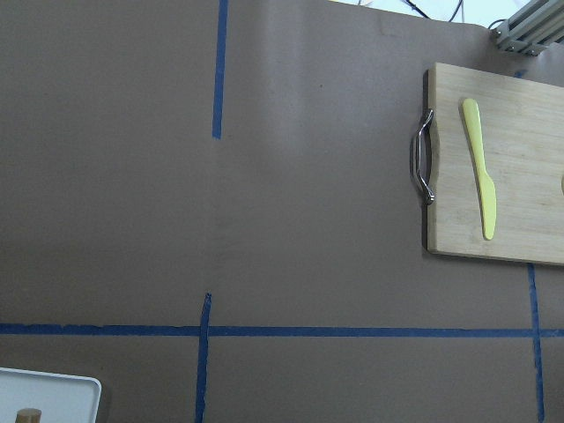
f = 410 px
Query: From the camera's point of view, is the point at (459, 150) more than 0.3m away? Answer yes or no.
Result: yes
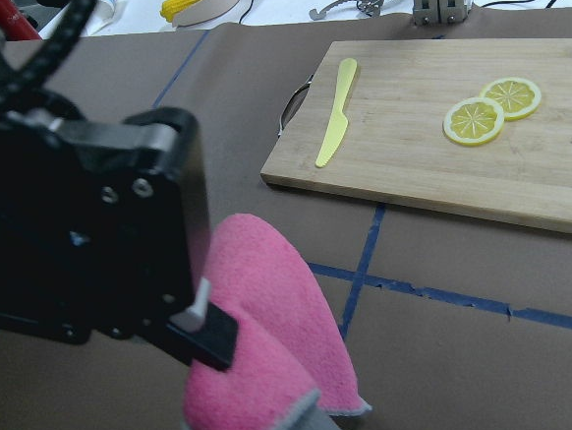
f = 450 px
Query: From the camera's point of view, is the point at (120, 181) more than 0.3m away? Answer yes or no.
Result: no
